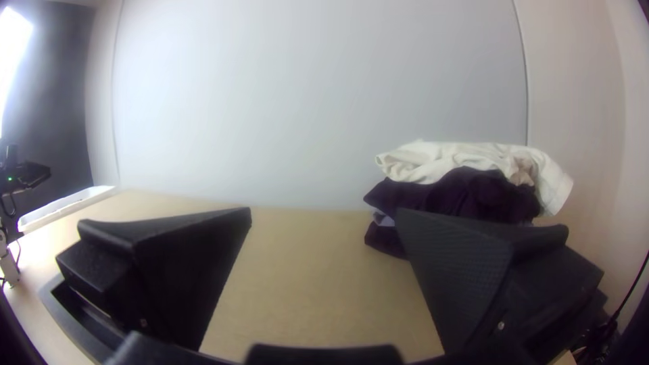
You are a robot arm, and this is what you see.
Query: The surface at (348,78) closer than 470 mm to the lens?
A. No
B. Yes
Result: A. No
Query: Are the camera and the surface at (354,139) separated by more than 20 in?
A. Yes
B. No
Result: A. Yes
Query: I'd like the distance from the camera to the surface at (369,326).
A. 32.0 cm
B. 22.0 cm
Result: B. 22.0 cm
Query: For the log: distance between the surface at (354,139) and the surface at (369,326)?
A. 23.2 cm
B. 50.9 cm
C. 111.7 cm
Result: B. 50.9 cm
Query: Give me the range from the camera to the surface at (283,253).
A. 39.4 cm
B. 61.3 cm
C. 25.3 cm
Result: A. 39.4 cm
